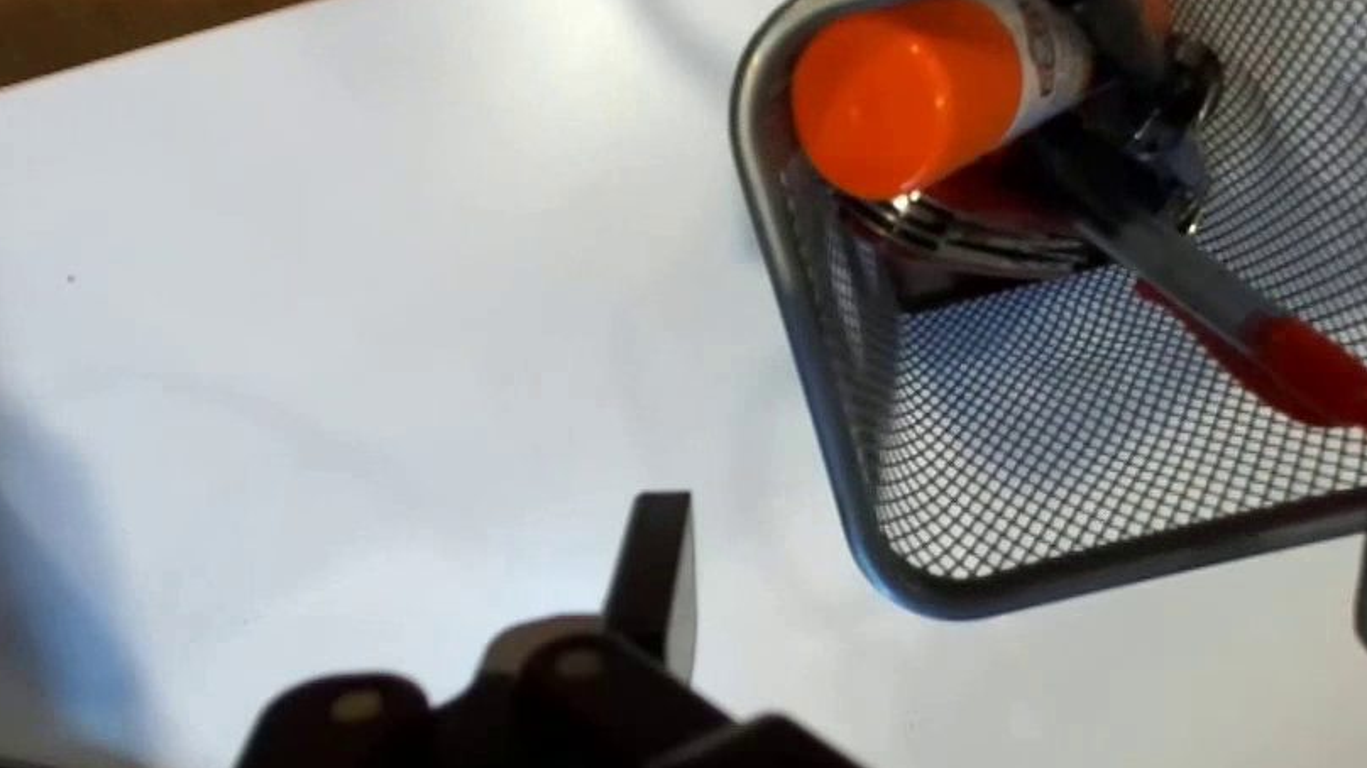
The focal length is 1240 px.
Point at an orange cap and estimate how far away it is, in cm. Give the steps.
Position in the image: (909, 75)
Edges: (879, 10), (936, 180)
Span in the image = sqrt((936 - 879)^2 + (180 - 10)^2) = 179 px
Actual span: about 2.4 cm
Depth = focal length * actual span / span in the image = 1240 * 2.4 / 179 = 16.6 cm
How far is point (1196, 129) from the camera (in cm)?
23.9
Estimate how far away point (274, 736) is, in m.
0.104
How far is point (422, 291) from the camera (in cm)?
29.2
